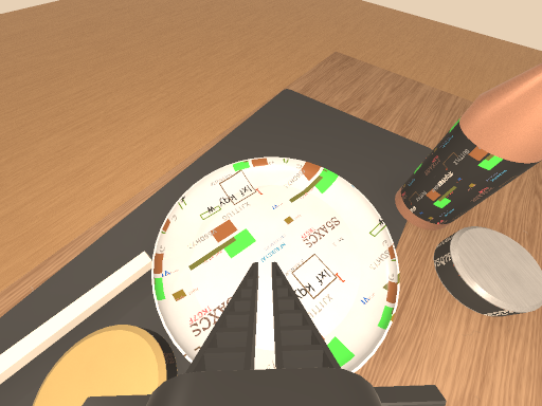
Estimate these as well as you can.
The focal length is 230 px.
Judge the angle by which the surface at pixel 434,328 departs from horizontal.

about 0°

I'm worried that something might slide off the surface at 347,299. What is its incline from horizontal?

about 0°

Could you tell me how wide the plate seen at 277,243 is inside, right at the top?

about 23.2 cm

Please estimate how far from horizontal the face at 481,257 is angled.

about 0°

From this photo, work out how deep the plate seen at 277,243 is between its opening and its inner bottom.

about 2.1 cm

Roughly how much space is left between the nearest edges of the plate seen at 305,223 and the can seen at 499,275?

about 5.5 cm

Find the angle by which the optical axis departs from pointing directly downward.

about 34°

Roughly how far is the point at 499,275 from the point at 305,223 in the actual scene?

about 18.6 cm

